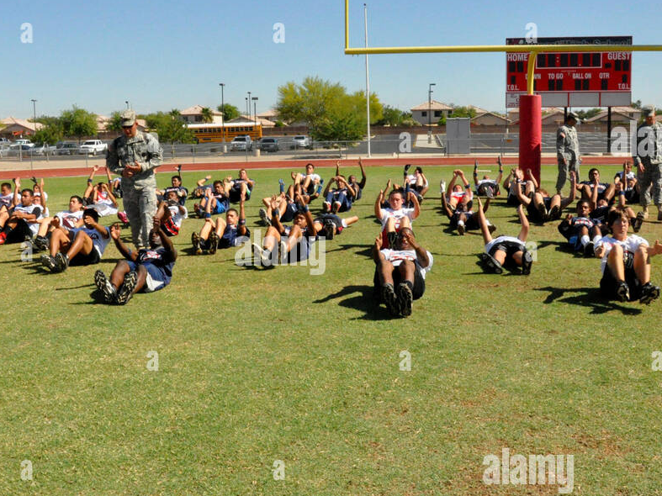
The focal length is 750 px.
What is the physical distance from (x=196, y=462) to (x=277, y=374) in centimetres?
177

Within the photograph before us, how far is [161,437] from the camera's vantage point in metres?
5.13

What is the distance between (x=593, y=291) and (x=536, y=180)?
408 inches

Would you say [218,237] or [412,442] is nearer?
[412,442]

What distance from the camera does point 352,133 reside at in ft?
220

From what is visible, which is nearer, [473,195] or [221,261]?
[221,261]

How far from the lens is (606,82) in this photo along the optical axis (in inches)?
1726

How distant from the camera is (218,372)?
21.4 ft

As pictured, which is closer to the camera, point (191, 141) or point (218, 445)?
point (218, 445)

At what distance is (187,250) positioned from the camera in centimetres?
1309

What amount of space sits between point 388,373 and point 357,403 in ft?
2.47

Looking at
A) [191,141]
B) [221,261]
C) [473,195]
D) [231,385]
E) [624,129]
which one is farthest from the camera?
[191,141]

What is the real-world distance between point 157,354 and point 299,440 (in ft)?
7.98

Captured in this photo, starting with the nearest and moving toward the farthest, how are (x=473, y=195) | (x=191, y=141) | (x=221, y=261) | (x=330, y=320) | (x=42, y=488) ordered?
(x=42, y=488) → (x=330, y=320) → (x=221, y=261) → (x=473, y=195) → (x=191, y=141)

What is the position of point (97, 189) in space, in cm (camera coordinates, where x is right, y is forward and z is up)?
(-558, 1760, 140)

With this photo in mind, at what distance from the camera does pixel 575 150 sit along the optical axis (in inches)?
719

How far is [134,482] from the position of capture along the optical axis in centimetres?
447

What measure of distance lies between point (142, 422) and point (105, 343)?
2.18 m

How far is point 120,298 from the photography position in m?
9.00

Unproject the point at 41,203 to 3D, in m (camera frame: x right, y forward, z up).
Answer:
(-5.61, 14.17, 0.88)

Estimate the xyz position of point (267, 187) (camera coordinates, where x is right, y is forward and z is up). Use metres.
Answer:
(-2.23, 25.85, 2.07)

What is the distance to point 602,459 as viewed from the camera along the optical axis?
488 cm

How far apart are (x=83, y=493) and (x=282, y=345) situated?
10.5 ft
